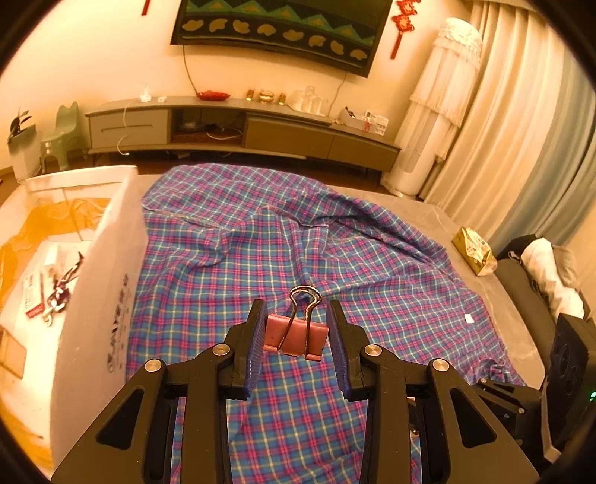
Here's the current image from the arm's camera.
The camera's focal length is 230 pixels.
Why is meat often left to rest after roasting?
Resting lets the juices settle back through the meat, so less is lost when it is carved.
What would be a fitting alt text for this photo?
A black robotic gripper holds a small clip above a checked cloth in a living room.
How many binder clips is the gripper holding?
Just one
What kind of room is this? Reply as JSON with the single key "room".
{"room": "living room"}
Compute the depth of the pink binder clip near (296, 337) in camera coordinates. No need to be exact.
111 millimeters
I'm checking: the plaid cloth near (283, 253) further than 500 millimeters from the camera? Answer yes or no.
no
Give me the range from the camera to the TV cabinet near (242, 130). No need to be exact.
1293 millimeters
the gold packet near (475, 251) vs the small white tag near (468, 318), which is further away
the gold packet
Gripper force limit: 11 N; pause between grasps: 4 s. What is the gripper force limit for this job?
The gripper force limit is 11 N.
